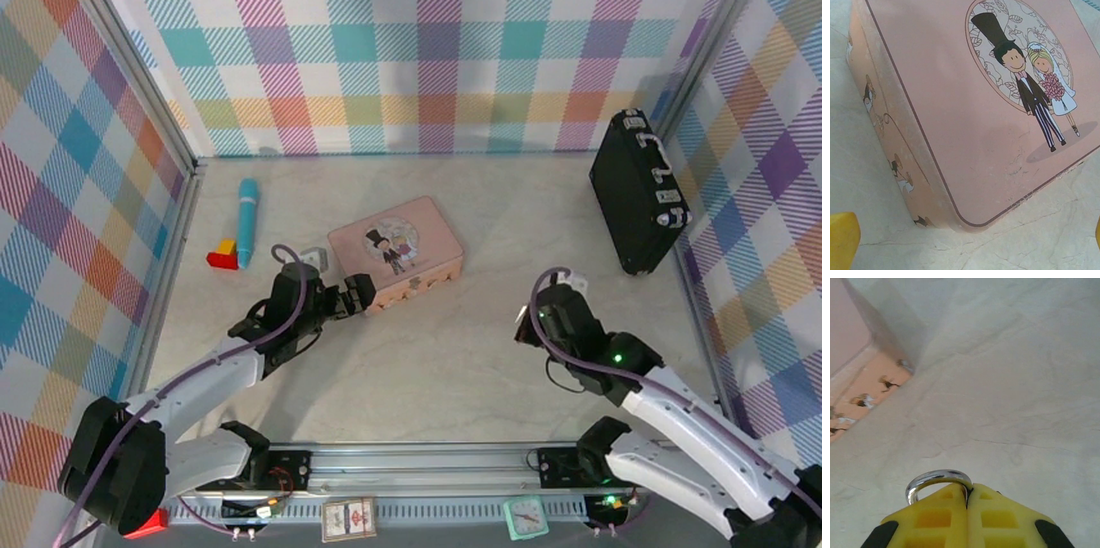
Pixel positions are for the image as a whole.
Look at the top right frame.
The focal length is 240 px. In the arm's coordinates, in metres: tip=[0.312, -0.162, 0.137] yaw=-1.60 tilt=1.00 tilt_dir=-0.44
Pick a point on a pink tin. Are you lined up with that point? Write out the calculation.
Pink tin: pixel (967, 111)
Where the gripper would land, going straight down: (897, 234)
Offset right in the image ≈ 0.012 m
Offset up in the image ≈ 0.070 m
Image right, in the arm's axes = (cos(yaw), sin(yaw)) = (cos(-1.60), sin(-1.60)) = (-0.029, -1.000)
Image up, in the arm's axes = (-sin(yaw), cos(yaw)) = (1.000, -0.029)
Move = offset right × image right + offset up × image up = 0.012 × (-0.029, -1.000) + 0.070 × (1.000, -0.029) = (0.070, -0.014) m
Target = tip + move = (0.312, -0.162) + (0.070, -0.014) = (0.382, -0.176) m
Distance to move = √(0.070² + (-0.014)²) = 0.071 m
Lined up (within 0.02 m)? 0.071 ≥ 0.02, so no
